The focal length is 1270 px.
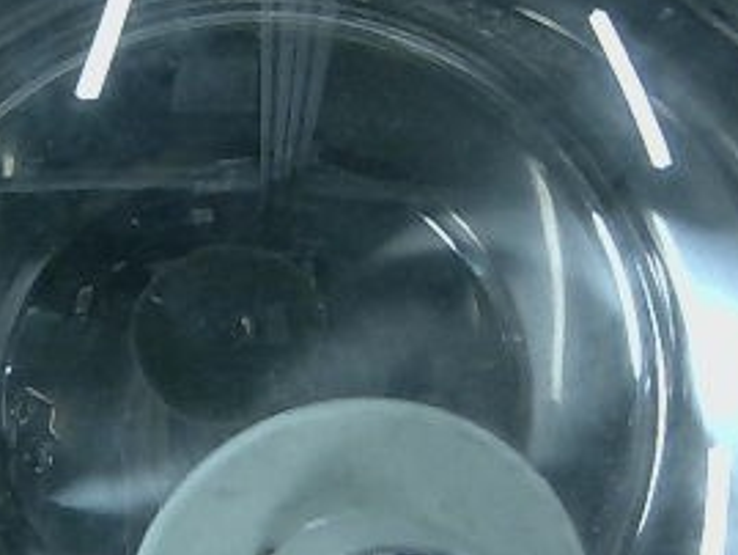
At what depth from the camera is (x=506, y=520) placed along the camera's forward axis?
0.189 m

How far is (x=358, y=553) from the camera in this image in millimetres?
168

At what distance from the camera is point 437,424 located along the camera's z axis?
0.189 m

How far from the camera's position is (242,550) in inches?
7.13

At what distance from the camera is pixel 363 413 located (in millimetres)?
187
